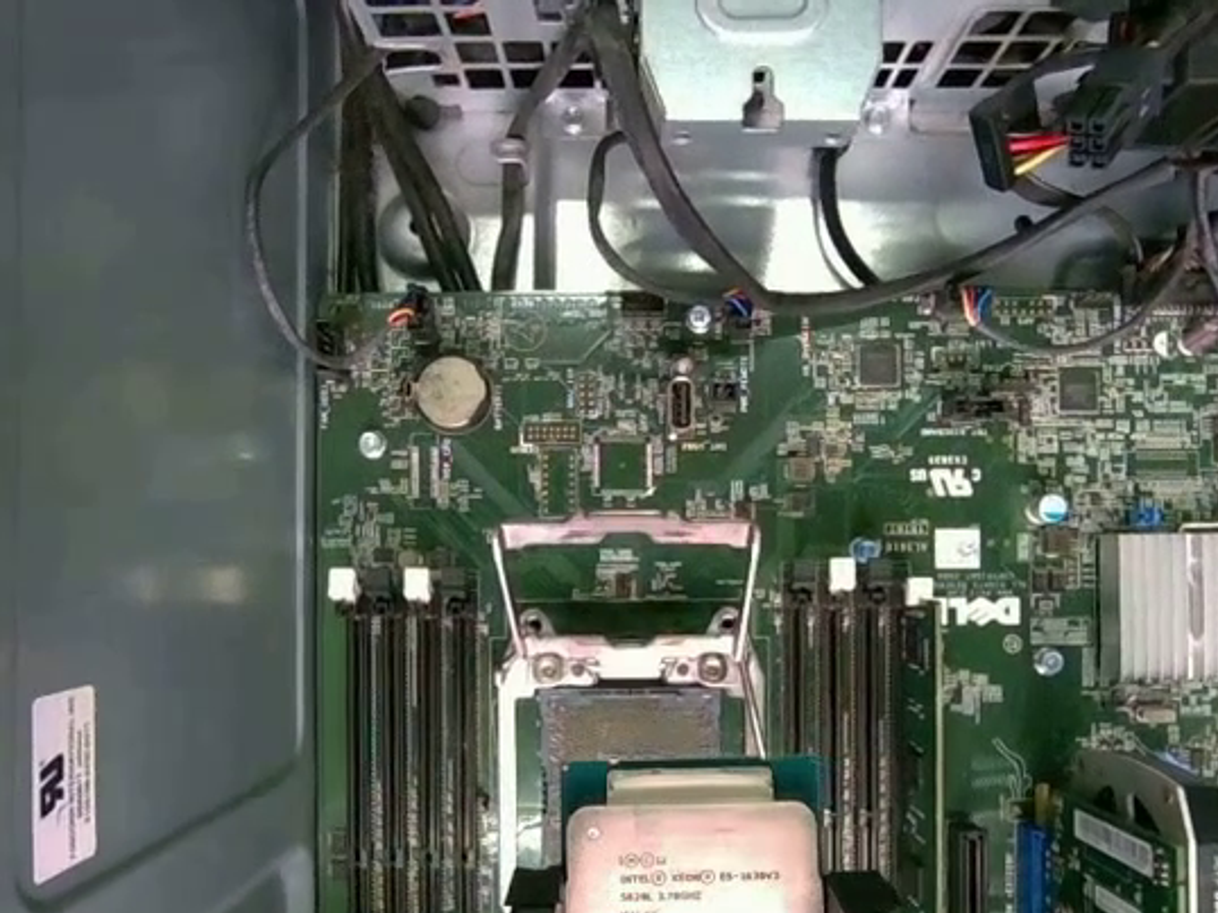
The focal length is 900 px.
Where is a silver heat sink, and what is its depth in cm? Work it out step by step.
Location: (1187, 608)
Opposite edges: (1187, 531), (1187, 680)
Apparent size = 680 − 531 = 149 px
Actual size ≈ 4.2 cm
Depth = focal length × actual size / apparent size = 900 × 4.2 / 149 = 25.4 cm
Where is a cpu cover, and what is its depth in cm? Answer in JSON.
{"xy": [625, 594], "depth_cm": 25.8}
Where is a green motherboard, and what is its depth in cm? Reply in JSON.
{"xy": [601, 408], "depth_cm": 25.9}
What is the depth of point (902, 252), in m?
0.272
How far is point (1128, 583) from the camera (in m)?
0.247
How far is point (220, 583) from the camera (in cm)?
20.5
